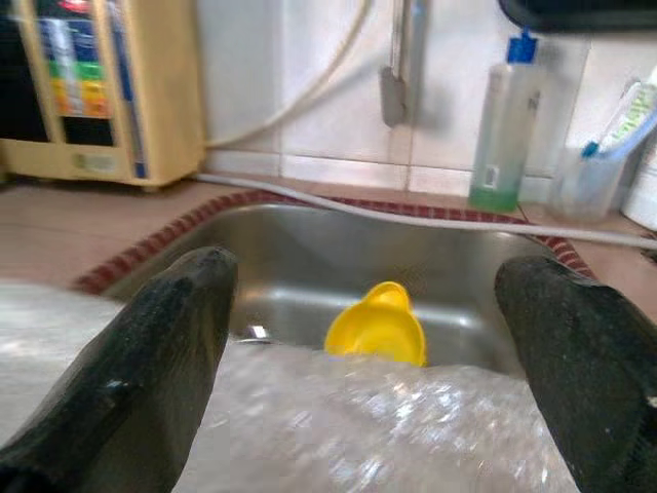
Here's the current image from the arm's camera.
| camera-to-pixel 294,450 distance | 155 mm. |
| straight-line distance pixel 465,469 to pixel 294,450 | 64 mm. |
| distance from camera to pixel 256,86 | 591 mm. |
| direct distance pixel 406,471–pixel 256,86 | 552 mm. |
| camera proximity pixel 215,321 vs pixel 437,446 | Pixel 215,321. |
